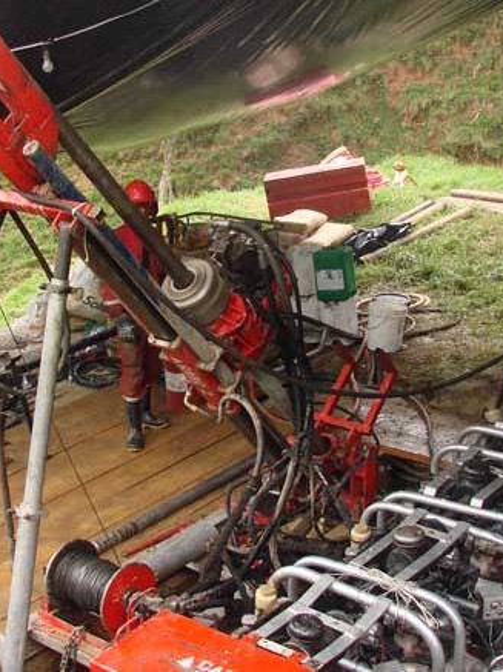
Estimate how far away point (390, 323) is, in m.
6.246
